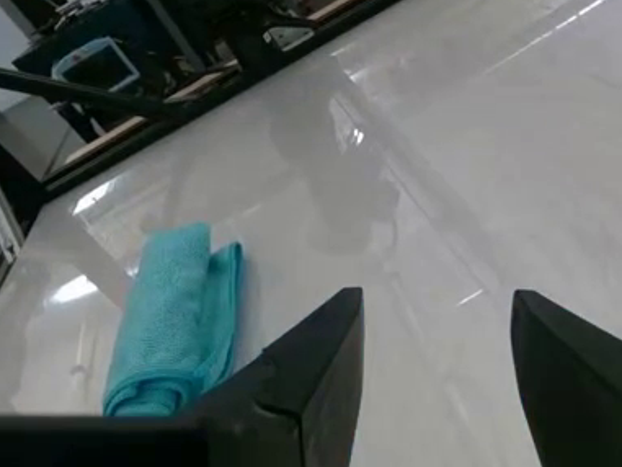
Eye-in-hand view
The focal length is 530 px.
- Is pixel (95, 289) or is pixel (475, 353) the farther one from the camera?
- The farther one is pixel (95, 289).
- Depth estimate for pixel (0, 324), please.
- Around 55.9cm.
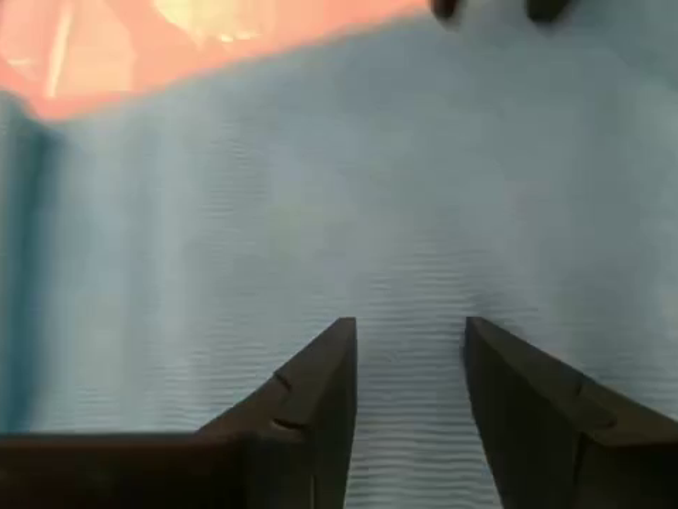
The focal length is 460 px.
- Is pixel (170, 226) or is pixel (406, 358) the farther one from the camera?
- The farther one is pixel (170, 226).
- Depth estimate for pixel (302, 209), please.
- Around 14.7cm.
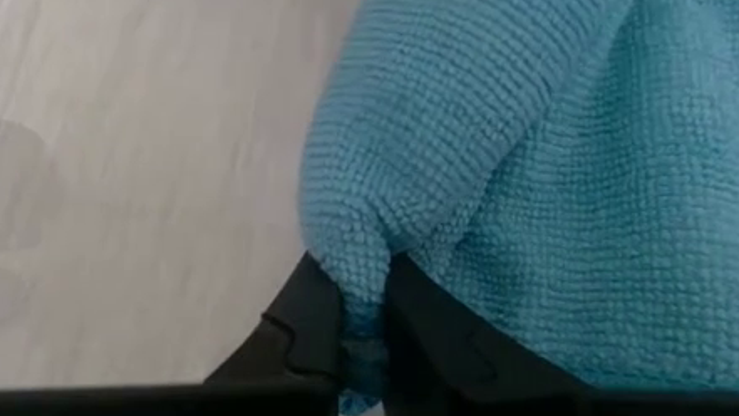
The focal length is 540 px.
- Depth estimate for pixel (627, 56), please.
- Around 11.7cm.
